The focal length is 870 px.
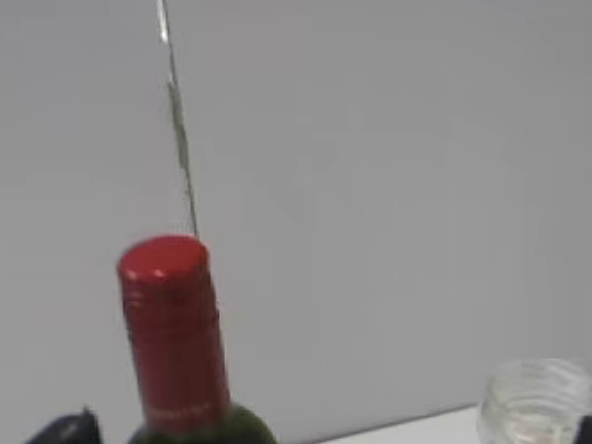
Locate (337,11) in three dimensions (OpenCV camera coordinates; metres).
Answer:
(0.022, -0.107, 0.450)

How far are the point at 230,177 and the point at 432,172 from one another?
0.386 feet

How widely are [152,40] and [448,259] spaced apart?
0.220 m

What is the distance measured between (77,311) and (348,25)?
0.213 m

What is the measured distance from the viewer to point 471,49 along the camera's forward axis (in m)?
0.478

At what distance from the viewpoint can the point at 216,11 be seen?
0.435 metres

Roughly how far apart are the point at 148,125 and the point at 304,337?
0.526 ft

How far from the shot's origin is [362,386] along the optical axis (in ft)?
1.811

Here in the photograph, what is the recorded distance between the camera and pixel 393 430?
566mm

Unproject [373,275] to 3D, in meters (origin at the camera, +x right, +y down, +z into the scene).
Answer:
(0.047, 0.032, 0.522)

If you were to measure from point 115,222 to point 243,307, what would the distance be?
0.295ft

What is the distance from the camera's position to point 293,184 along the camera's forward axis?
19.13 inches

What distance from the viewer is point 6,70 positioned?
0.424 metres

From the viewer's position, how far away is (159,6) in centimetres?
42.8

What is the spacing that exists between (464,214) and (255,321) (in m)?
0.140

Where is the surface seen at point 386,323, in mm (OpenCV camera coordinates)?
(56, 63, 537)

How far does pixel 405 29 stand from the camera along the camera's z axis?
1.521 ft

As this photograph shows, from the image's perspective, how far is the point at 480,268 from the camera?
0.539 m
